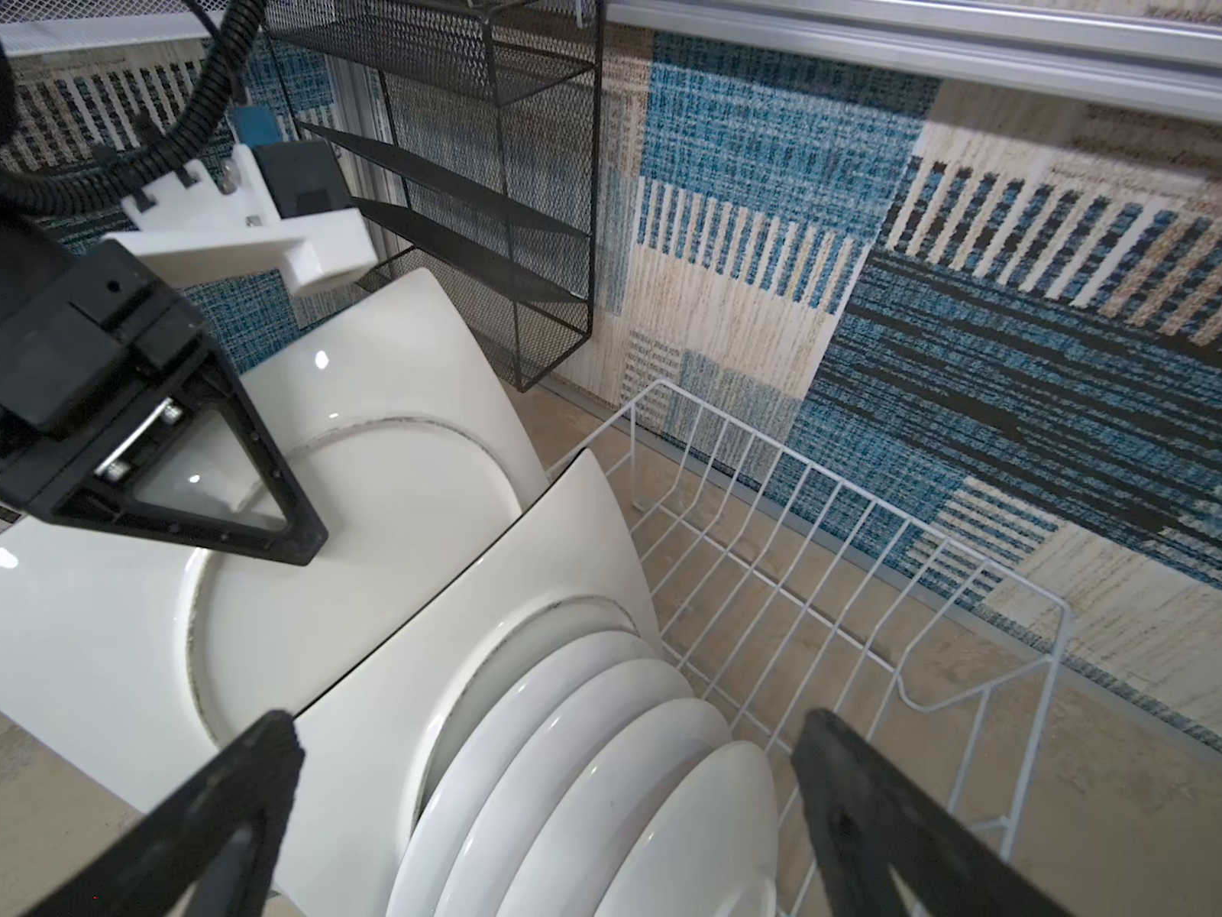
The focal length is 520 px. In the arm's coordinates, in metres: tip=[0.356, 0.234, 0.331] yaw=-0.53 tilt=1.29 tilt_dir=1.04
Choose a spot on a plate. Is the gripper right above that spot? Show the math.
Plate: pixel (635, 772)
Going straight down, the gripper lands at: (536, 900)
Gap right in the image ≈ 0.042 m
Gap up in the image ≈ 0.040 m
Image right, in the arm's axes = (cos(yaw), sin(yaw)) = (cos(-0.53), sin(-0.53)) = (0.863, -0.506)
Image up, in the arm's axes = (-sin(yaw), cos(yaw)) = (0.506, 0.863)
Move = gap right · image right + gap up · image up = 0.042 · (0.863, -0.506) + 0.040 · (0.506, 0.863) = (0.056, 0.013) m
New position = tip + move = (0.356, 0.234) + (0.056, 0.013) = (0.412, 0.247) m
Distance to move = √(0.056² + 0.013²) = 0.057 m
Lined up (within 0.02 m)? 0.057 ≥ 0.02, so no
